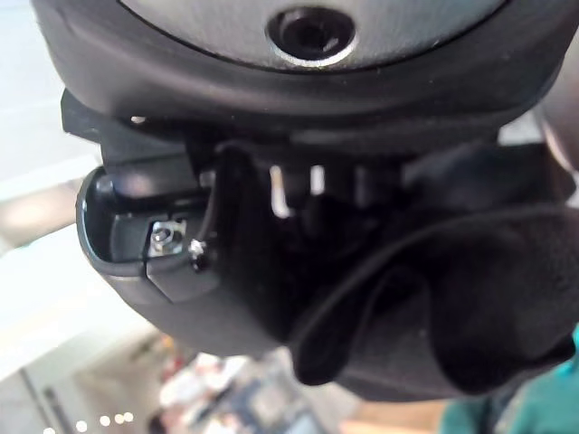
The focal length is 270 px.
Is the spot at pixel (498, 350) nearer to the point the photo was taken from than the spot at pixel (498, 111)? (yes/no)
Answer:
no
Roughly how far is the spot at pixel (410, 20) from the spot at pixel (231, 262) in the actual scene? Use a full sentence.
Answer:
Measured point to point, the spot at pixel (410, 20) and the spot at pixel (231, 262) are 56 millimeters apart.
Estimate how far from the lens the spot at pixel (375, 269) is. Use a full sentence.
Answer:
From the viewpoint of this photo, the spot at pixel (375, 269) is 81 millimeters away.
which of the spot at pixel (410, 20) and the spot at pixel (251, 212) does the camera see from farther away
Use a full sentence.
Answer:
In terms of distance to the camera, between the spot at pixel (410, 20) and the spot at pixel (251, 212) the larger belongs to the spot at pixel (251, 212).
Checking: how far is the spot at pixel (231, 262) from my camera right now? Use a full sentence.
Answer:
The camera is separated from the spot at pixel (231, 262) by 63 millimeters.
